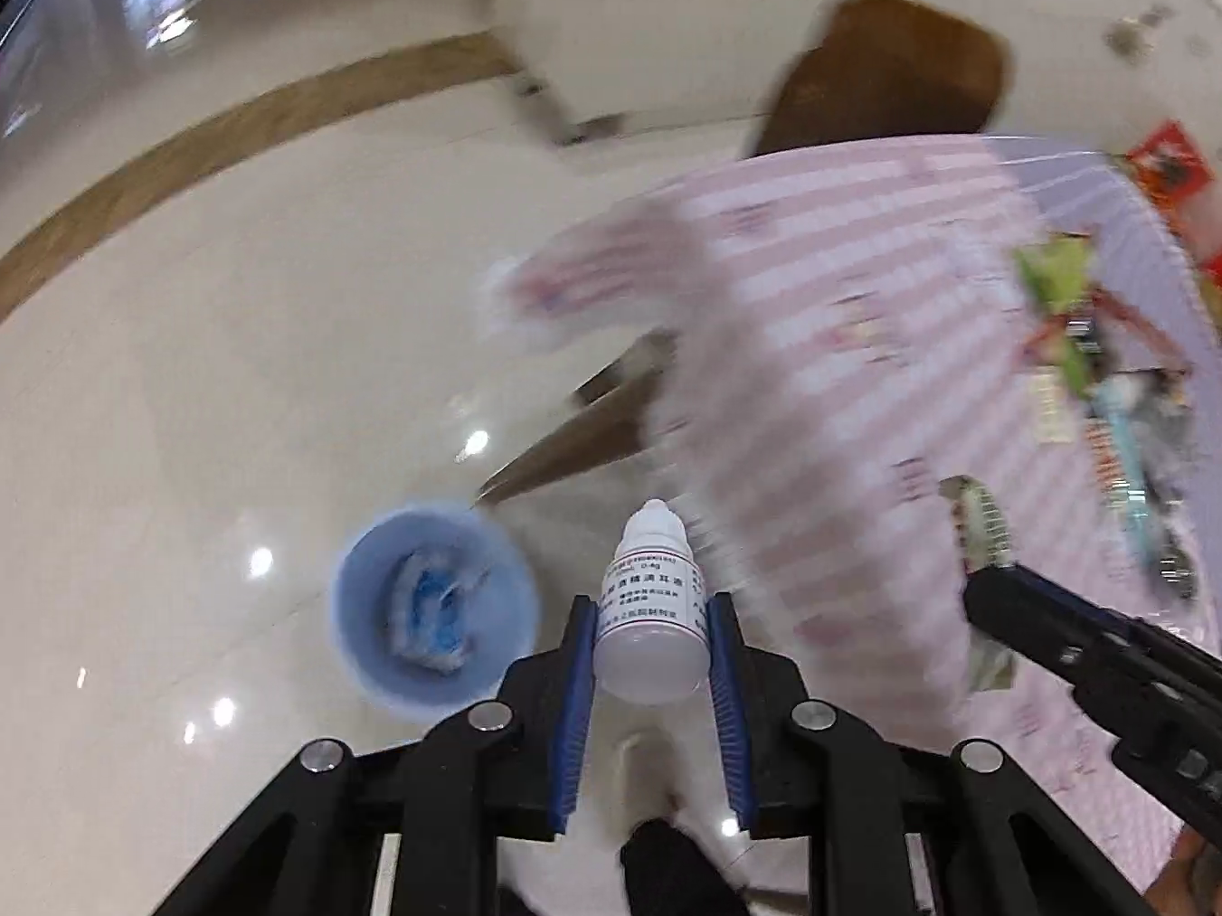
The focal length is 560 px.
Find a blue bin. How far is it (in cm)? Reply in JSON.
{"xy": [434, 607], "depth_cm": 78.3}
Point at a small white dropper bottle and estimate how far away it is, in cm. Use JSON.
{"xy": [652, 616], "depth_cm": 10.4}
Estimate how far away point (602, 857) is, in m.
0.78
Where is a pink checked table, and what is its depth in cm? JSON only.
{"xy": [830, 366], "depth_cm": 24.3}
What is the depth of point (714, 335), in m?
0.25
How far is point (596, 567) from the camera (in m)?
0.92
